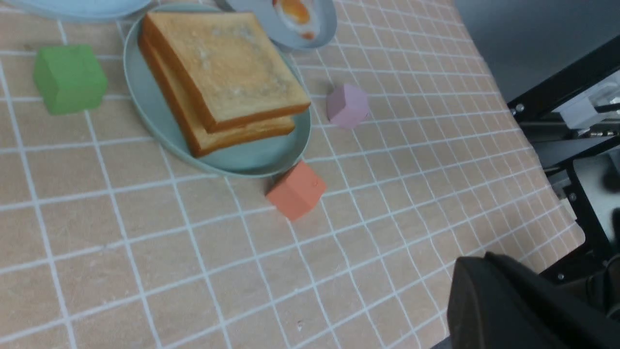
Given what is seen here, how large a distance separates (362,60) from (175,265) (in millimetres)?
402

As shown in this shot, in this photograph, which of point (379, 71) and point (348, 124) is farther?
point (379, 71)

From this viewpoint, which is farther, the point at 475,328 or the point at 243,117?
the point at 243,117

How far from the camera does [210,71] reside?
0.37m

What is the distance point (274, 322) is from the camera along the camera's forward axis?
356mm

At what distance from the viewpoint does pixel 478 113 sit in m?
0.76

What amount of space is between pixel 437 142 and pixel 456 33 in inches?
13.27

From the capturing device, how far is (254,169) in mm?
408

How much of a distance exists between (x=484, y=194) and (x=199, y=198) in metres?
0.45

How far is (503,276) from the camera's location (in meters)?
0.10

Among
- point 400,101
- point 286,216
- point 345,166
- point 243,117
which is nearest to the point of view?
point 243,117

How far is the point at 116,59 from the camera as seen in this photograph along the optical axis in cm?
37.3

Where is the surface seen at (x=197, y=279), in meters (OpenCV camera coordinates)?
(-0.088, 0.076, 0.333)

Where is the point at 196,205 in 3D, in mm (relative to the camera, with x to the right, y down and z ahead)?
(-96, 21, 360)

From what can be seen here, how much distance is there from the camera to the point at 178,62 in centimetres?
36.0

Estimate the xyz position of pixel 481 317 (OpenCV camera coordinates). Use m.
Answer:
(0.035, 0.028, 0.090)

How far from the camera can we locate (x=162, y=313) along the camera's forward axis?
12.08 inches

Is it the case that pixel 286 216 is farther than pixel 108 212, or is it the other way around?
pixel 286 216

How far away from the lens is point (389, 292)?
44.8cm

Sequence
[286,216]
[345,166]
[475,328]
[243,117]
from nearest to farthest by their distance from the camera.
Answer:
[475,328] → [243,117] → [286,216] → [345,166]

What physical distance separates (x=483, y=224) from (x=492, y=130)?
0.22 m

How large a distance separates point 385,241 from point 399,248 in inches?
0.82

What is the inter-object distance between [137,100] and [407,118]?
1.233ft
